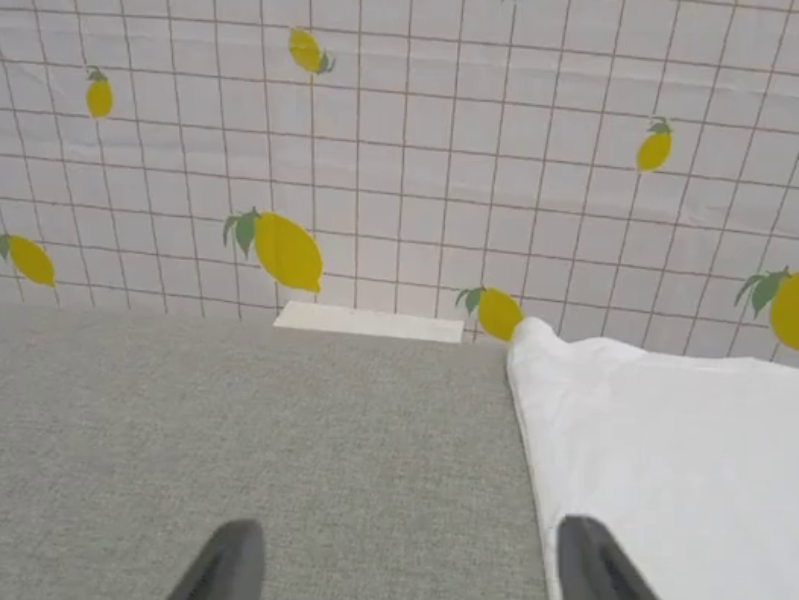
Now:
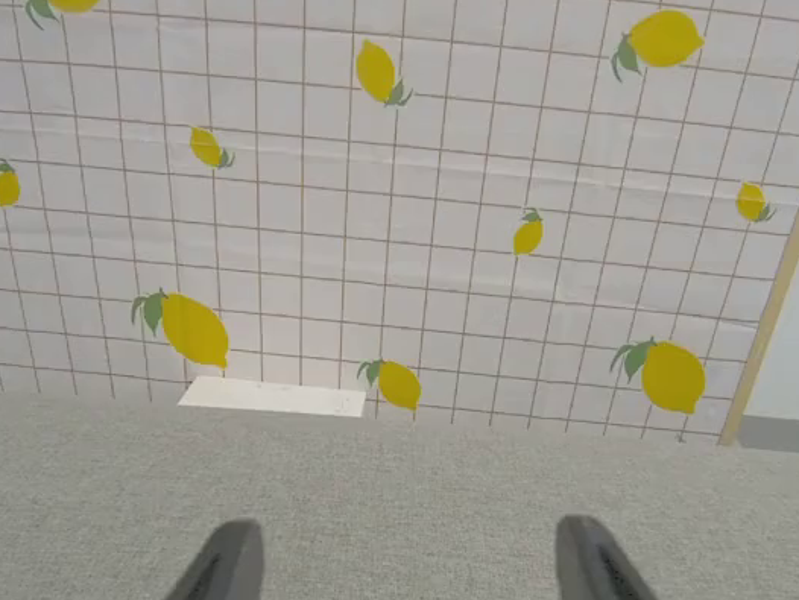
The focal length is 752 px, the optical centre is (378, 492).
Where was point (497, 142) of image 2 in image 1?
[627, 40]
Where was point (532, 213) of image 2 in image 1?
[661, 123]
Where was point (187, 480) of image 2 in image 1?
[291, 408]
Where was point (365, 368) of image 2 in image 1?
[464, 296]
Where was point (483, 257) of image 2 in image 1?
[602, 174]
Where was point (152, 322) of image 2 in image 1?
[244, 244]
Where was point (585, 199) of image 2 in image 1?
[723, 108]
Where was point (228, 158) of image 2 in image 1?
[329, 63]
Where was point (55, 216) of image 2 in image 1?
[148, 128]
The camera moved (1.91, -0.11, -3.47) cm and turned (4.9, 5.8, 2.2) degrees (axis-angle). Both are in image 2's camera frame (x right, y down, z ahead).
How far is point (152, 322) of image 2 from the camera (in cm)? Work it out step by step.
In image 1: (244, 244)
Lens distortion: small
Corrected for the turn = (244, 244) rotated by (-4.9, -5.8, -2.2) degrees = (160, 315)
Shift in x = 160 − 152 = 8 px, too small to triangulate
Depth ≈ 88.5 cm
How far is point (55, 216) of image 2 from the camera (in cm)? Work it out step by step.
In image 1: (148, 128)
Lens distortion: small
Corrected for the turn = (148, 128) rotated by (-4.9, -5.8, -2.2) degrees = (59, 203)
Shift in y = 203 − 216 = -13 px
Pixels from centre = 203 − 492 = -289 px
Depth = (focal length × move down − pixels from centre × move ahead) ÷ shift = (752 × (-0.11) − (-289) × (-3.47)) ÷ (-13) = (-82.72 − 1002.83) ÷ (-13) = -1085.55 ÷ (-13) = 83.5 cm
